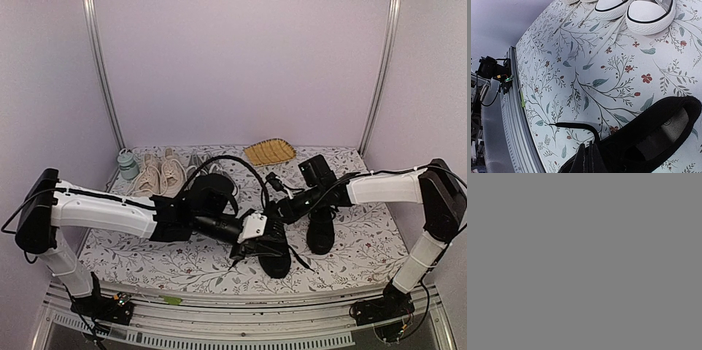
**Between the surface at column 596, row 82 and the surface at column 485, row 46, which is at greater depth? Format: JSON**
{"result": "surface at column 485, row 46"}

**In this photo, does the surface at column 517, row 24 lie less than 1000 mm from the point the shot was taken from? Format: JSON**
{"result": true}

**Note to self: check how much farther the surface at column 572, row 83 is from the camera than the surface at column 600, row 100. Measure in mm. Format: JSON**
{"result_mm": 45}

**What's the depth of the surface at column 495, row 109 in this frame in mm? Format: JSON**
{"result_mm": 472}

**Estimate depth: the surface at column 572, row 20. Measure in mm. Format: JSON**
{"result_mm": 327}

